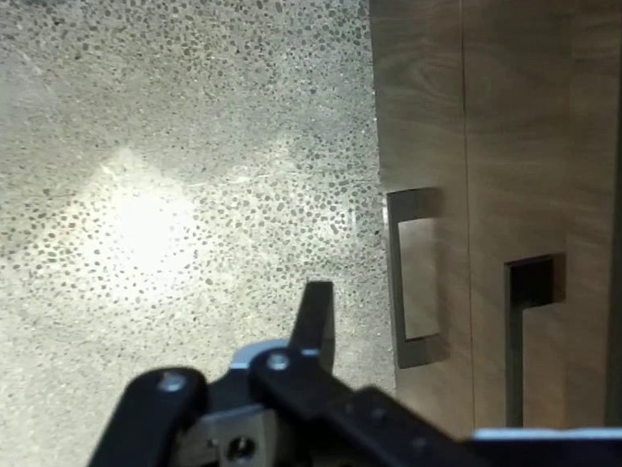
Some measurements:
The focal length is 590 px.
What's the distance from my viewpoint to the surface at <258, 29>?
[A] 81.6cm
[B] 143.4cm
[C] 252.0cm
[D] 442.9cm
A
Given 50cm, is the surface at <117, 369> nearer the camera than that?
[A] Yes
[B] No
B
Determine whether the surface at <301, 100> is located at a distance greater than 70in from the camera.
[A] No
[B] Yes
A
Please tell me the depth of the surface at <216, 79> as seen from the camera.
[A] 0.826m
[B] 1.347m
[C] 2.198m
A
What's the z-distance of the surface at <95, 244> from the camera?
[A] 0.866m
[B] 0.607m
A
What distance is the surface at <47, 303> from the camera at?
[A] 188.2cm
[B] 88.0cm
B
